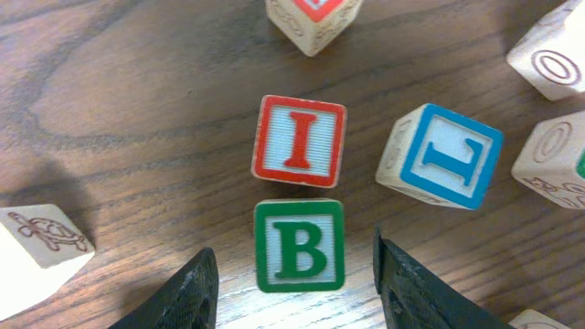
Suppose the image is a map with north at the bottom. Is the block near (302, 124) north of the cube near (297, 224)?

no

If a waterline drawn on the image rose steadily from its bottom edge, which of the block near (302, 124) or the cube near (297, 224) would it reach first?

the cube

